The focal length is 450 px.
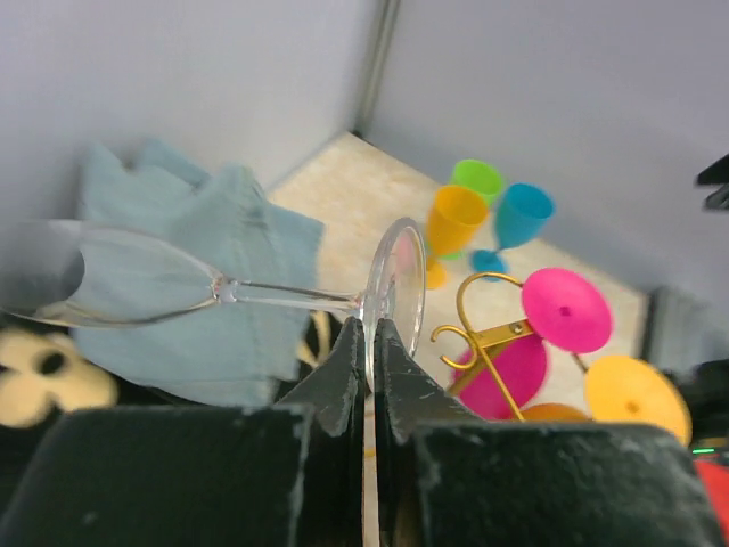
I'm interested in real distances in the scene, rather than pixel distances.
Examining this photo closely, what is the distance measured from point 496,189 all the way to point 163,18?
50.6 cm

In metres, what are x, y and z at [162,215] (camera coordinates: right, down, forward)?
(-0.189, -0.053, 0.401)

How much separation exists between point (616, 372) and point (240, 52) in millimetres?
554

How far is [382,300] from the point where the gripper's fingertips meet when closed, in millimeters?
16

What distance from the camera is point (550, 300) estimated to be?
0.348m

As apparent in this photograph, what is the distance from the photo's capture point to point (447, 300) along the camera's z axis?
0.758 meters

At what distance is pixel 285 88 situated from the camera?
2.303 ft

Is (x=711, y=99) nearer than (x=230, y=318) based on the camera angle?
No

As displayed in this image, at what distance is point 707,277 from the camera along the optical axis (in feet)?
2.778

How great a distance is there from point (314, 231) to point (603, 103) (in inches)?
21.72

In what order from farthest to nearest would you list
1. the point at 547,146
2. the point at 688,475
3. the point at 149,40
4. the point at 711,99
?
1. the point at 547,146
2. the point at 711,99
3. the point at 149,40
4. the point at 688,475

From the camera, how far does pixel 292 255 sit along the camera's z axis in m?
0.511

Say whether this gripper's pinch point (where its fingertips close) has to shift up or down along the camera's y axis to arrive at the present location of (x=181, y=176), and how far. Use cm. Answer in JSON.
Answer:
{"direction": "up", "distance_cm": 12.5}

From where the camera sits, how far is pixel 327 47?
74.3 centimetres

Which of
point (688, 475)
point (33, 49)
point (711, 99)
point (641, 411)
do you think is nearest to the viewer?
point (688, 475)

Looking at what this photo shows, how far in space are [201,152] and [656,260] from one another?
0.854 meters

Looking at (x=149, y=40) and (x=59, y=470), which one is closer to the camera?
(x=59, y=470)

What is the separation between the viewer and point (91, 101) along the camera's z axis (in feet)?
1.379

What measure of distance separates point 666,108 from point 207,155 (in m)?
0.711

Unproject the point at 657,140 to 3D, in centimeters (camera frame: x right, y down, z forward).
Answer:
(48.1, -22.3, 73.7)

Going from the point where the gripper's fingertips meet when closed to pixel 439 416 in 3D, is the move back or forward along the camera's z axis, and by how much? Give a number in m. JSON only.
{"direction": "back", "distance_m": 0.115}

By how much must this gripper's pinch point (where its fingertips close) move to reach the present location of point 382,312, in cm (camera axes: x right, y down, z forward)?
(0.3, -0.5, 1.1)

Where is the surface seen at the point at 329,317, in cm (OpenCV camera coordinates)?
(-4.8, 5.1, 52.4)

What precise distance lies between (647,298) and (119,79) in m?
0.971

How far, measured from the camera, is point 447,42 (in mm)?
809

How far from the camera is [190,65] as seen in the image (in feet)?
1.659
